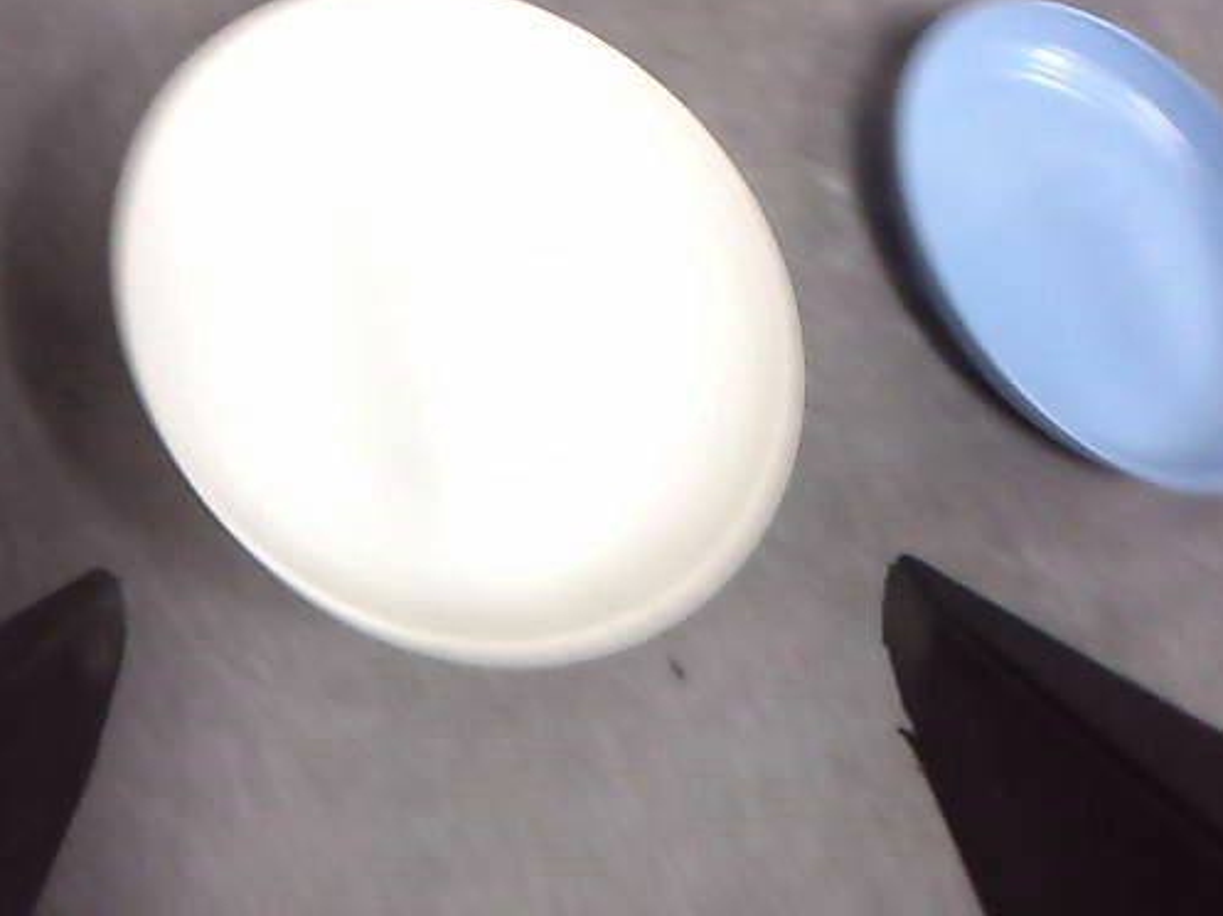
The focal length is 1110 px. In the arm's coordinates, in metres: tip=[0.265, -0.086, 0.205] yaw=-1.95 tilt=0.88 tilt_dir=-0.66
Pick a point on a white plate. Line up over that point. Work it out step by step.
White plate: pixel (458, 311)
Going straight down, the gripper lands at: (279, 766)
Offset right in the image ≈ 0.042 m
Offset up in the image ≈ 0.131 m
Image right, in the arm's axes = (cos(yaw), sin(yaw)) = (cos(-1.95), sin(-1.95)) = (-0.370, -0.929)
Image up, in the arm's axes = (-sin(yaw), cos(yaw)) = (0.929, -0.370)
Move = offset right · image right + offset up · image up = 0.042 · (-0.370, -0.929) + 0.131 · (0.929, -0.370) = (0.106, -0.087) m
New position = tip + move = (0.265, -0.086) + (0.106, -0.087) = (0.371, -0.173) m
Length of the move = √(0.106² + (-0.087)²) = 0.137 m
Already lined up (within 0.02 m)? 0.137 ≥ 0.02, so no
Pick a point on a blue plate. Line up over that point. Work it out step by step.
Blue plate: pixel (1096, 237)
Going straight down, the gripper lands at: (279, 766)
Offset right in the image ≈ 0.307 m
Offset up in the image ≈ 0.206 m
Image right, in the arm's axes = (cos(yaw), sin(yaw)) = (cos(-1.95), sin(-1.95)) = (-0.370, -0.929)
Image up, in the arm's axes = (-sin(yaw), cos(yaw)) = (0.929, -0.370)
Move = offset right · image right + offset up · image up = 0.307 · (-0.370, -0.929) + 0.206 · (0.929, -0.370) = (0.078, -0.361) m
New position = tip + move = (0.265, -0.086) + (0.078, -0.361) = (0.343, -0.447) m
Length of the move = √(0.078² + (-0.361)²) = 0.369 m
Already lined up (within 0.02 m)? 0.369 ≥ 0.02, so no
